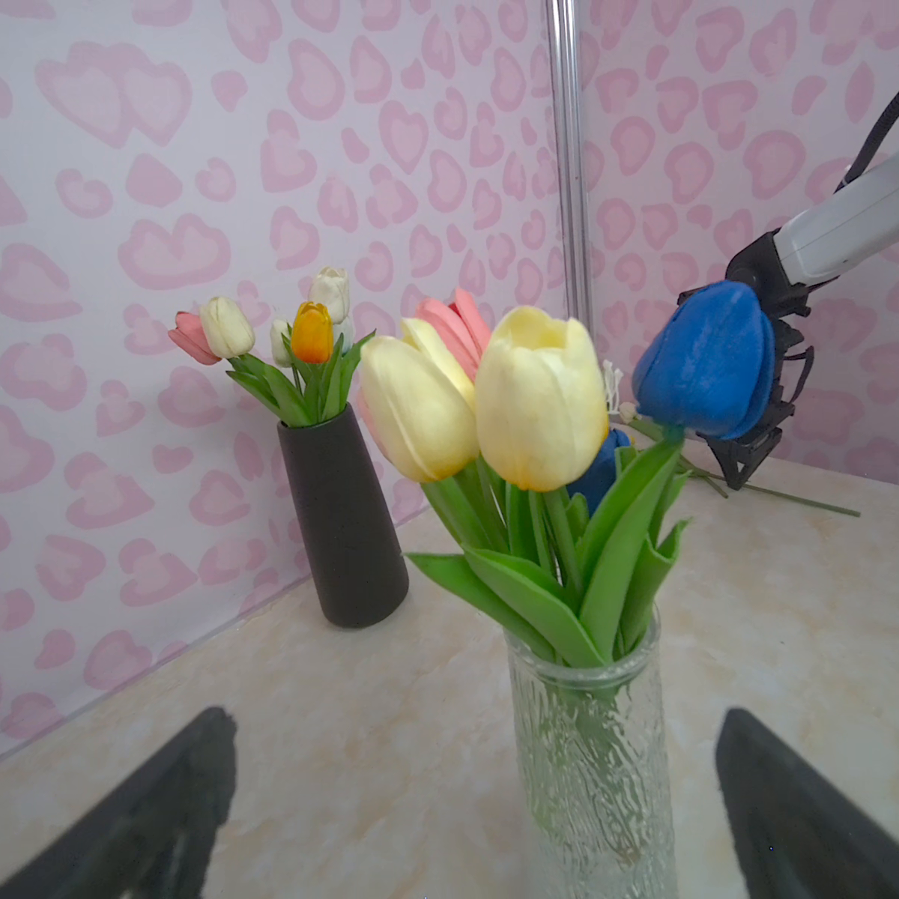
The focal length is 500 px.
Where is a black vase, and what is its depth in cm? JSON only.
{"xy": [350, 541], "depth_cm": 49.2}
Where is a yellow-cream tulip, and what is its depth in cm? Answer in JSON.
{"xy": [421, 416], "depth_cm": 14.2}
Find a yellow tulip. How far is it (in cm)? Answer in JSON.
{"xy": [541, 379], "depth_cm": 11.7}
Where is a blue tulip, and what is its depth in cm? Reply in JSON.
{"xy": [706, 366], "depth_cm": 14.3}
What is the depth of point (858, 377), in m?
0.64
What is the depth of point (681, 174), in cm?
71.5
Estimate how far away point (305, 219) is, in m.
0.58
